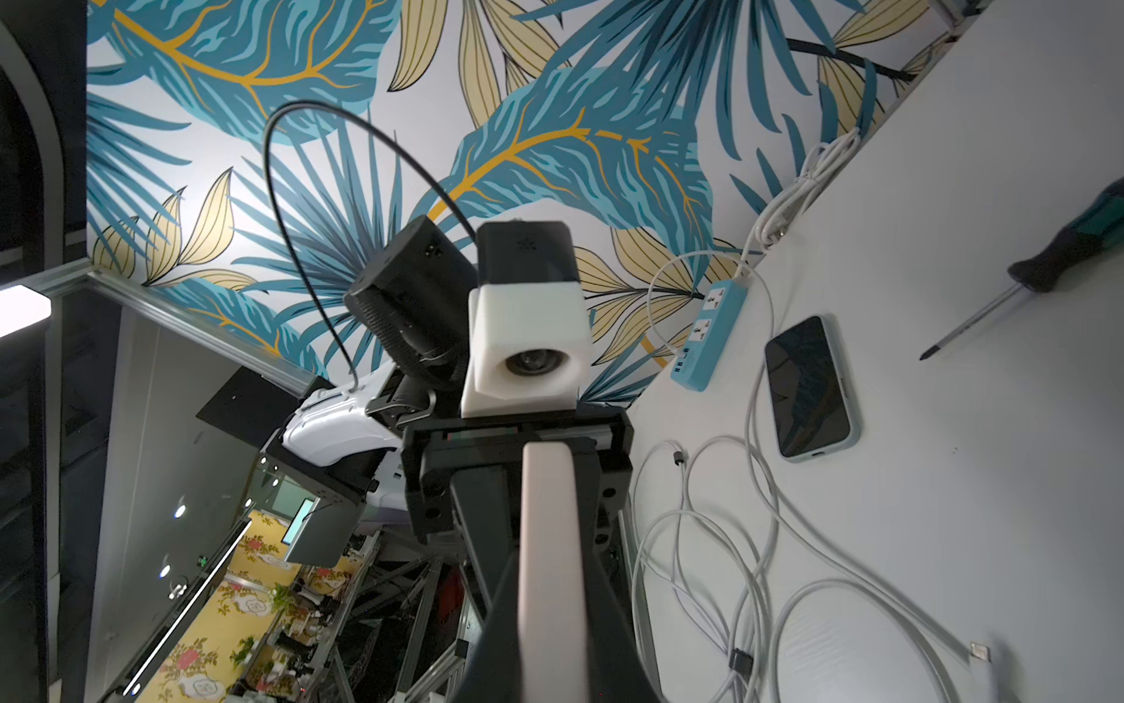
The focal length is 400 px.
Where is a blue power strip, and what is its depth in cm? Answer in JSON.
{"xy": [692, 372], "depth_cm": 56.2}
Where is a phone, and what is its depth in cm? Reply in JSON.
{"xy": [814, 411], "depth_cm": 39.0}
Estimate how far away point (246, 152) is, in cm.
59.6
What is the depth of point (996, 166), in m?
0.354
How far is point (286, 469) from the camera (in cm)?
38.9
